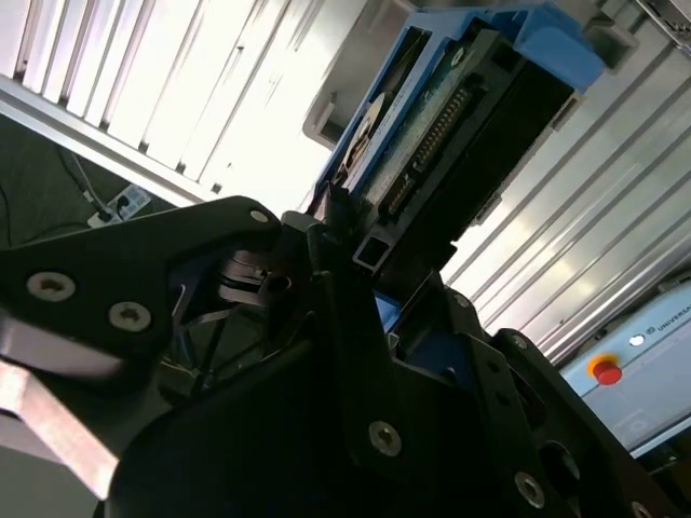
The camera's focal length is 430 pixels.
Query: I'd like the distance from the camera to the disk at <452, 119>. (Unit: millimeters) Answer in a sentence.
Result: The disk at <452, 119> sits about 108 millimetres away.
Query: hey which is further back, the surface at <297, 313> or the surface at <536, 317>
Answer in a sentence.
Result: The surface at <536, 317>, it's more distant.
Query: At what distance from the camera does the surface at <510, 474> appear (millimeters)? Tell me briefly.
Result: Estimated at 69 millimetres.
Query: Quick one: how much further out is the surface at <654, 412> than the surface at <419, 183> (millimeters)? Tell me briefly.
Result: Close to 453 millimetres.
